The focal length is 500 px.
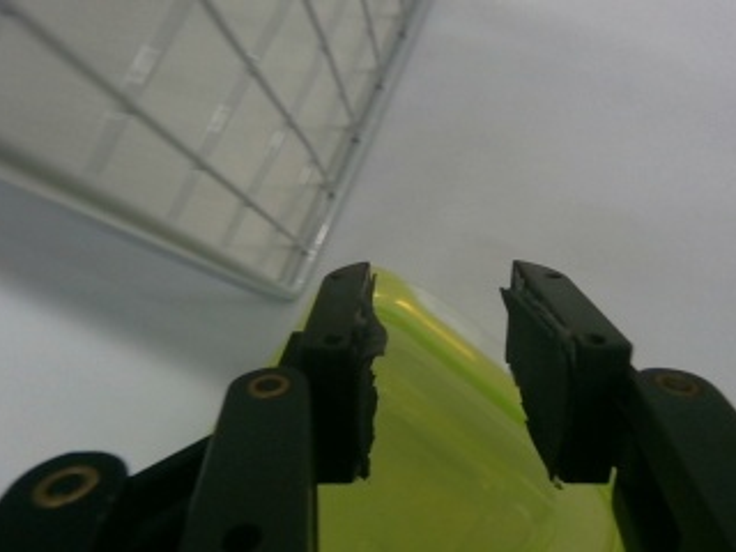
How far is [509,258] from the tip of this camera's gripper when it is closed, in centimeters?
8.9

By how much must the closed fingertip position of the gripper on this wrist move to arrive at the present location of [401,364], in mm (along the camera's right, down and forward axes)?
(-3, 27, 76)

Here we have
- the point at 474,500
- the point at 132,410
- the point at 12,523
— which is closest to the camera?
the point at 12,523

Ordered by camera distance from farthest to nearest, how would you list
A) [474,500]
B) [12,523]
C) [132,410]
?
[132,410]
[474,500]
[12,523]

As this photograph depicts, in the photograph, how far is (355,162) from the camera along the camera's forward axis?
0.669ft

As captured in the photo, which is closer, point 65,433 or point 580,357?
point 580,357

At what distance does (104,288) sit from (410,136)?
146 millimetres

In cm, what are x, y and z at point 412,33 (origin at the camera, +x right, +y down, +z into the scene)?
(2.0, -10.6, 21.6)

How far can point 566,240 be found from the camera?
0.617 ft

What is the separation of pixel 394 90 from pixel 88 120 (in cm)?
13.2

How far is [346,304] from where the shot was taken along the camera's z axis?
0.293ft

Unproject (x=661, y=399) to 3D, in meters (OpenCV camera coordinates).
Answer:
(0.039, 0.016, 0.063)

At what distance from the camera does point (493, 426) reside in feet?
0.587

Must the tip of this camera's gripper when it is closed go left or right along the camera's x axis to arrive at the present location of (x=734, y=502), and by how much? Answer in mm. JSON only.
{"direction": "right", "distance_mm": 20}

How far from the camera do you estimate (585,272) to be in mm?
184

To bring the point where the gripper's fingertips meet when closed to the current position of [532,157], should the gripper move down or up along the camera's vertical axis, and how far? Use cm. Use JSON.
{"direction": "up", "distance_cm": 5.4}

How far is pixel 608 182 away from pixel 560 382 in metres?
0.142

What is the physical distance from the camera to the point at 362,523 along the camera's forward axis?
0.596ft

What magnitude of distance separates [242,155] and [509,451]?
153mm

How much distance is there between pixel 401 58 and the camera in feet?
0.703

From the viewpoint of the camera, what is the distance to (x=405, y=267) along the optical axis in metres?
0.197

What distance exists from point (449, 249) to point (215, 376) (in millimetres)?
106

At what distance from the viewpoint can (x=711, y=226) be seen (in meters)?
0.179

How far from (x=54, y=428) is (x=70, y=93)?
5.65 inches

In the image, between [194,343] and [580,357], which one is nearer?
[580,357]

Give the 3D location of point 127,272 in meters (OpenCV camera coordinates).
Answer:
(-0.102, -0.001, 0.220)
